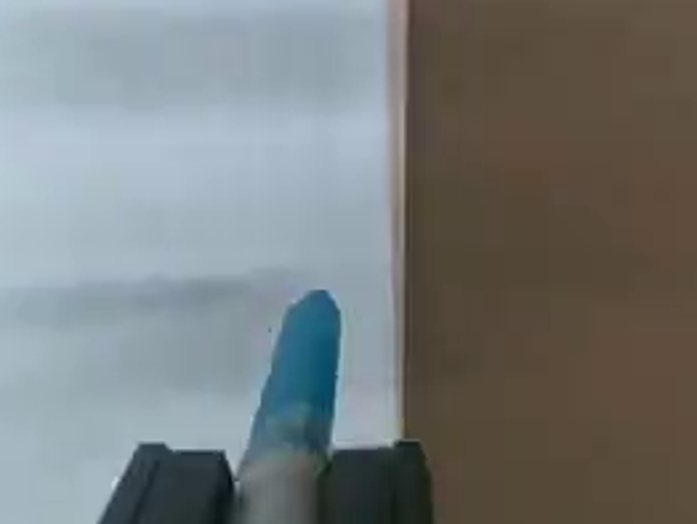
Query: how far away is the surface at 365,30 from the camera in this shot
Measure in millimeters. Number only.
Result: 281
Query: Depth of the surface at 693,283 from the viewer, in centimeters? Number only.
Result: 32.7
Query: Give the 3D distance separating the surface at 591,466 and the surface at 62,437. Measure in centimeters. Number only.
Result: 17.3
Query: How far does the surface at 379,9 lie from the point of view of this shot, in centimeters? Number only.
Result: 27.9
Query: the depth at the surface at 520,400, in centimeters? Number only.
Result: 33.7
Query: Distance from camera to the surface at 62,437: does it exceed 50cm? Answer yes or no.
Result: no
